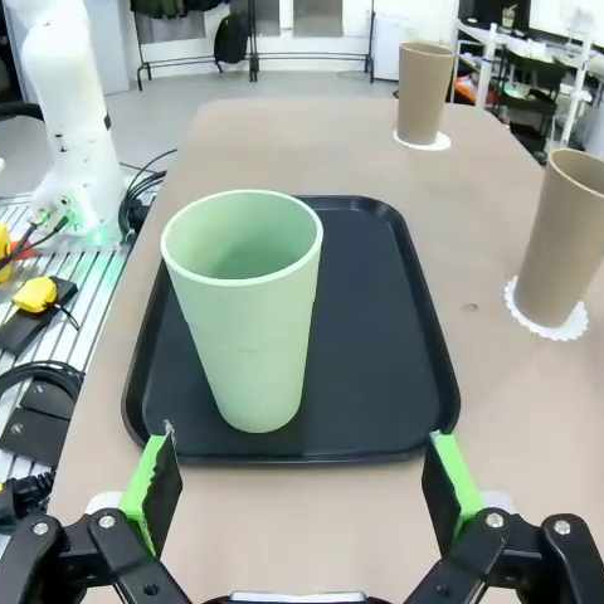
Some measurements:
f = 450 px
<question>What distance separates the mint cup at pixel 242,251 from the tray at pixel 381,389?
1) 96 mm
2) 161 mm</question>
<answer>2)</answer>
<question>What's the minimum gripper opening that fits around the mint cup?
1) 140 mm
2) 74 mm</question>
<answer>2)</answer>
<question>Please tell me the depth of the tray as seen from the camera.
1) 917 mm
2) 357 mm
3) 572 mm
4) 222 mm</question>
<answer>2)</answer>
